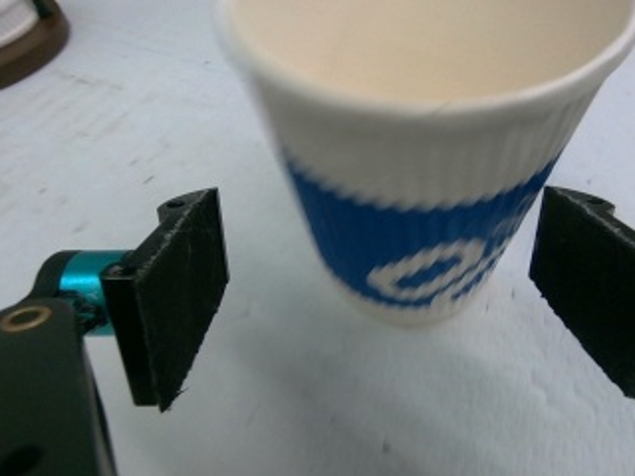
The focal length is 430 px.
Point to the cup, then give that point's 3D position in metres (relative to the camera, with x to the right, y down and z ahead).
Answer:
[431, 169], at (0.020, -0.012, 0.073)

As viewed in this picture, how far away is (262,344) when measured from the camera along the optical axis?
5.34 inches

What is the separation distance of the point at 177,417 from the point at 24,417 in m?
0.08

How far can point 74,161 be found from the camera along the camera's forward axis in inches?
7.71

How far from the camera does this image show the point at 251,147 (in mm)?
192

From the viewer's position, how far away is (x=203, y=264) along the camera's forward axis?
0.316 feet

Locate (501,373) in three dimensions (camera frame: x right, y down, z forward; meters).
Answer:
(0.054, 0.040, 0.123)

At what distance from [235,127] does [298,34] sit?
10.3 centimetres

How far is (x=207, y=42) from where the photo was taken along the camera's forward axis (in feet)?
0.82

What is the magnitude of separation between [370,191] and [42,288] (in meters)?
0.06

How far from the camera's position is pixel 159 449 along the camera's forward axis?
12.0cm

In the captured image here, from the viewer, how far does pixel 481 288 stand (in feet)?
0.46

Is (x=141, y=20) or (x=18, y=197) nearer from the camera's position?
(x=18, y=197)

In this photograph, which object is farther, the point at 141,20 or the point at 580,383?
the point at 141,20

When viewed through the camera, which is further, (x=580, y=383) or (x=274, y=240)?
(x=274, y=240)

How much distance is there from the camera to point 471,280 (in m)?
0.11

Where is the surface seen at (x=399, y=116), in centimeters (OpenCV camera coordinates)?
(1.2, -1.8, 6.4)

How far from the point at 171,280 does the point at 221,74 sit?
0.18 m
